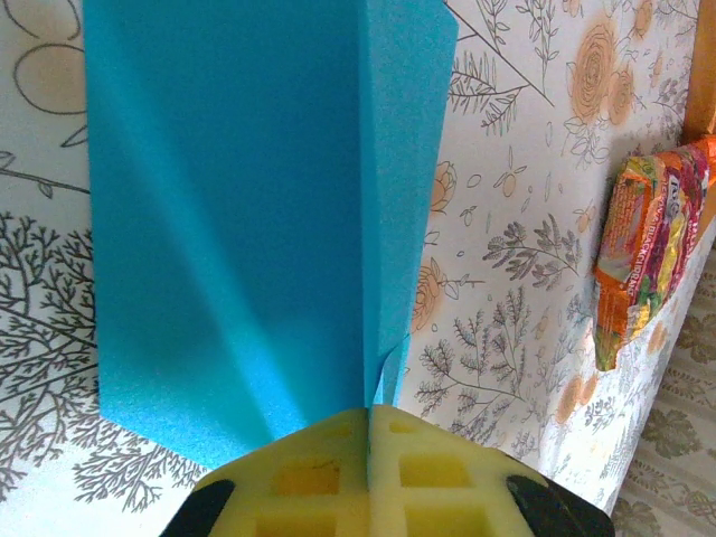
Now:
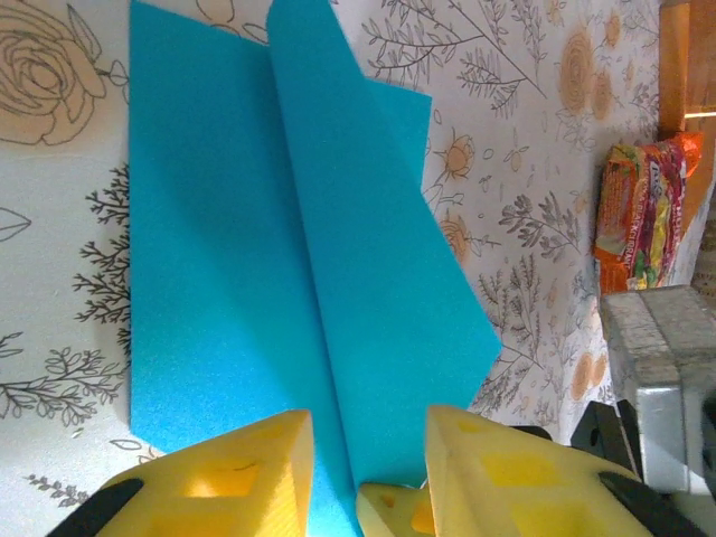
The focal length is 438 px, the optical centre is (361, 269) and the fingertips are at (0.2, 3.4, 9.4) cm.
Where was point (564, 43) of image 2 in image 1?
[581, 37]
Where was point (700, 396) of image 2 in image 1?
out of view
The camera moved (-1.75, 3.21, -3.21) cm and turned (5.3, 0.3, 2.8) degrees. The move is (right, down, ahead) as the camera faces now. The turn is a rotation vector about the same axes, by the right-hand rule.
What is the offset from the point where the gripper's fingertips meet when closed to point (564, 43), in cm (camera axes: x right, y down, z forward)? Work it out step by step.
Match in image 1: (581, 37)
Lens distortion: small
Without the rotation = (581, 37) rotated by (-5.3, -0.3, -2.8) degrees = (559, 77)
Shift in y = 77 - 43 = 34 px
Pixels from centre = 77 - 269 = -192 px
Depth = (focal length * move down - pixels from centre * move ahead) / shift = (438 * 3.21 - (-192) * (-3.21)) / 34 = (1405.98 - 616.32) / 34 = 789.66 / 34 = 23.2 cm
Right of the camera ≈ 10.9 cm
Down from the camera ≈ -12.2 cm
Offset = (right, down, depth) - fingertips = (10.9, -12.2, 23.2) - (0.2, 3.4, 9.4) = (10.7, -15.6, 13.8) cm
Between the fingers? no
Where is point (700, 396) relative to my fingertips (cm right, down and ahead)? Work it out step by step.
Match in image 1: out of view, so can't triangulate
Depth ≈ 9.1 cm
Right of the camera = (x - centre x) * depth / focal length = (700 - 361) * 9.1 / 438 = 7.0 cm
Down from the camera = (y - centre y) * depth / focal length = (396 - 269) * 9.1 / 438 = 2.6 cm
Offset = (right, down, depth) - fingertips = (7.0, 2.6, 9.1) - (0.2, 3.4, 9.4) = (6.8, -0.8, -0.3) cm
Between the fingers? no
